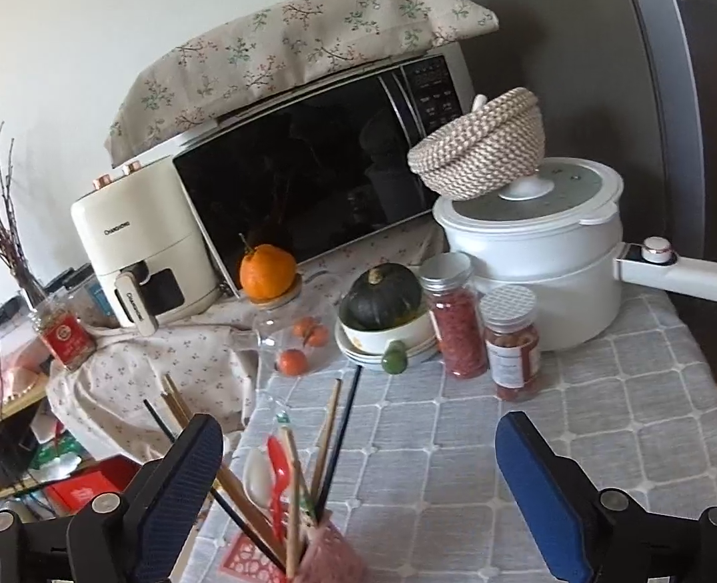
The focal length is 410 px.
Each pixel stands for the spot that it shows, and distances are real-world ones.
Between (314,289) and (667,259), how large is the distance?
19.27 inches

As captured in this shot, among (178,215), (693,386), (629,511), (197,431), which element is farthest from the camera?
(178,215)

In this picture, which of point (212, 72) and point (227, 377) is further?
point (227, 377)

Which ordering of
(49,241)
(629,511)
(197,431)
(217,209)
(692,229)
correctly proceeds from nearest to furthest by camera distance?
1. (629,511)
2. (197,431)
3. (692,229)
4. (217,209)
5. (49,241)

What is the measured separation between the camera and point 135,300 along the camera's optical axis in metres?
0.60

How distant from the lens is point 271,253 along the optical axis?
53.9cm

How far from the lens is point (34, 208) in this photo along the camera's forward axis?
78.0 cm

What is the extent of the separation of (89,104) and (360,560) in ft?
3.28

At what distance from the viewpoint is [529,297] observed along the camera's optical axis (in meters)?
0.38

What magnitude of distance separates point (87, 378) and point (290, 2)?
0.75m

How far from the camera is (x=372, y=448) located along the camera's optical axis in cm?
43.6

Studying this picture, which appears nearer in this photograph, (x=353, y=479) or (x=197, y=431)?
(x=197, y=431)

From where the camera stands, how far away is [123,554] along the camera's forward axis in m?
0.06

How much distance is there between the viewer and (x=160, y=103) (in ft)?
1.55

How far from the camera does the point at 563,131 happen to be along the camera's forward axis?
612mm

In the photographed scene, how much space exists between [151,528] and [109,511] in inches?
0.42

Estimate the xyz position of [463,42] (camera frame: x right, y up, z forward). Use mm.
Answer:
(226, 543, 754)

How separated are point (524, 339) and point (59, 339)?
0.81 m

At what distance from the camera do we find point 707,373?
1.052ft

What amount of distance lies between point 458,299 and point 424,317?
0.07 m

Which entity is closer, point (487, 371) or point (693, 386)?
point (693, 386)

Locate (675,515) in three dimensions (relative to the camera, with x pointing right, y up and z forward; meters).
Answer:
(0.268, -0.185, 0.229)

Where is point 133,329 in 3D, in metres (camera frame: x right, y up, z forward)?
(-0.424, -0.069, 0.689)
